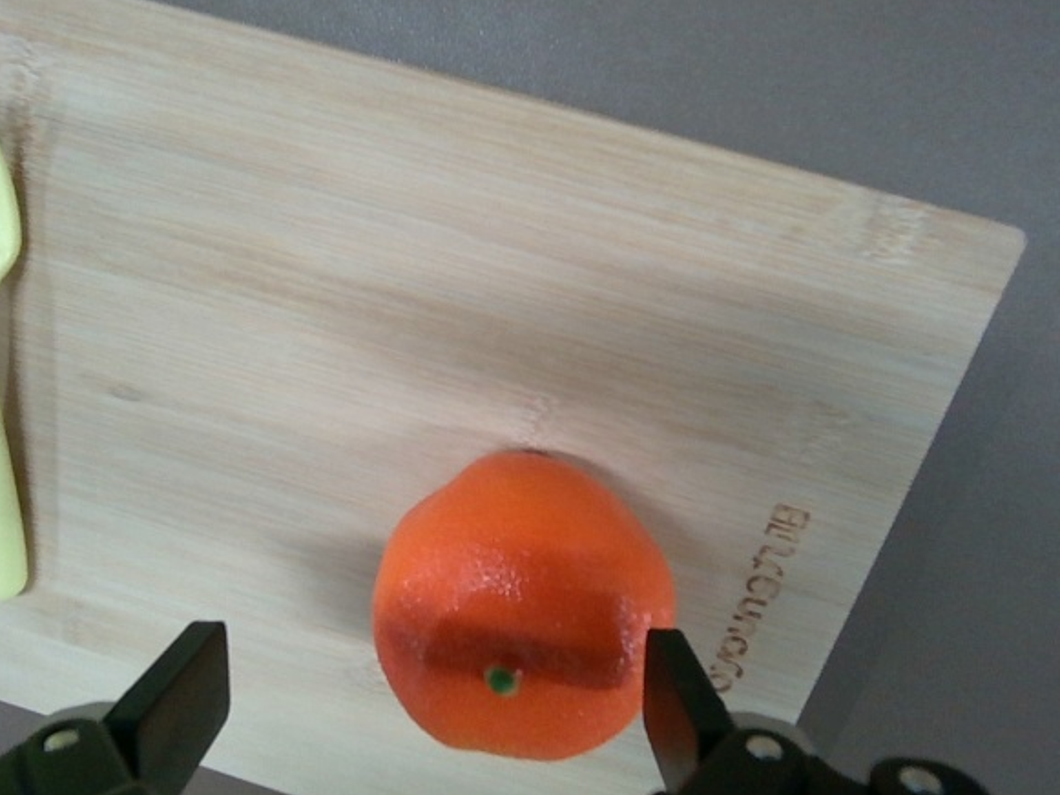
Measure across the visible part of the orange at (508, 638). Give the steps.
Actual size: about 7.3 cm
Edge pixels: (466, 748), (575, 467)
Size in pixels = sqrt((575 - 466)^2 + (748 - 467)^2) = 301 px
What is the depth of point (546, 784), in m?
0.231
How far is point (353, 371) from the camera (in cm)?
20.1
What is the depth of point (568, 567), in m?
0.158
